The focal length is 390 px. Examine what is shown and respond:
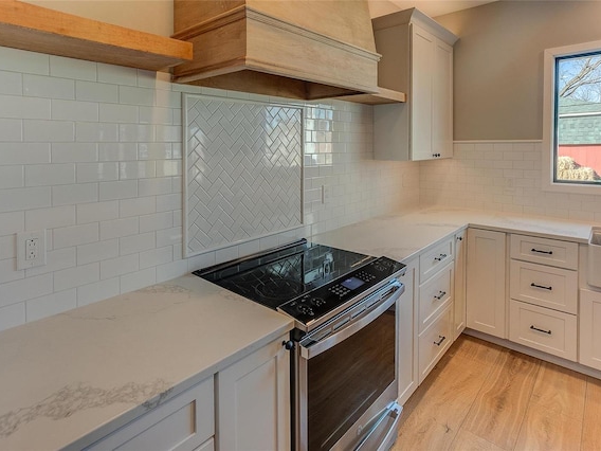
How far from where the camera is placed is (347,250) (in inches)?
81.8

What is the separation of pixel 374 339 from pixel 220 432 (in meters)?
0.81

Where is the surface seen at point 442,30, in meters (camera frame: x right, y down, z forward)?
(1.03, -1.42, 2.85)

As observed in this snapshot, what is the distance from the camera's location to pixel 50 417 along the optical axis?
2.63 feet

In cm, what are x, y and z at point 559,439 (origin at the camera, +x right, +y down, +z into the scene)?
(126, 104, 193)

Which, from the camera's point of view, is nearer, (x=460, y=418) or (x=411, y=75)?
(x=460, y=418)

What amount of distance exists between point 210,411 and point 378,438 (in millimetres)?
1006

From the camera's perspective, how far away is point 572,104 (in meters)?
2.80

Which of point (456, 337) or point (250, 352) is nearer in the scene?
point (250, 352)

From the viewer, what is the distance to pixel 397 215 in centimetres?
301

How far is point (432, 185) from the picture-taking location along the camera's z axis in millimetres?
3482

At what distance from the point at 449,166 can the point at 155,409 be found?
10.1 ft

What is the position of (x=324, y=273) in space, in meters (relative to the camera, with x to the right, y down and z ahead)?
(0.10, 0.21, 1.71)

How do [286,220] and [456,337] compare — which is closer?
[286,220]

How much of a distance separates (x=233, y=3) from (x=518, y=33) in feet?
8.25

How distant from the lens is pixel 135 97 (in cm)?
141

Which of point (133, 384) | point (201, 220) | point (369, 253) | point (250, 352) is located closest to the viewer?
point (133, 384)

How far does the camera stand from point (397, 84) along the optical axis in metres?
2.60

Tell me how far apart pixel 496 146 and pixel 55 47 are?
2978mm

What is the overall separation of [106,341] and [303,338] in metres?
0.59

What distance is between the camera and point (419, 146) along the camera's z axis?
8.89 ft

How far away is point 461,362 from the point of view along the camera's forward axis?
2614 millimetres

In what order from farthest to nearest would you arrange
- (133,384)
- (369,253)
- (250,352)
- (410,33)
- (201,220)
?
(410,33), (369,253), (201,220), (250,352), (133,384)
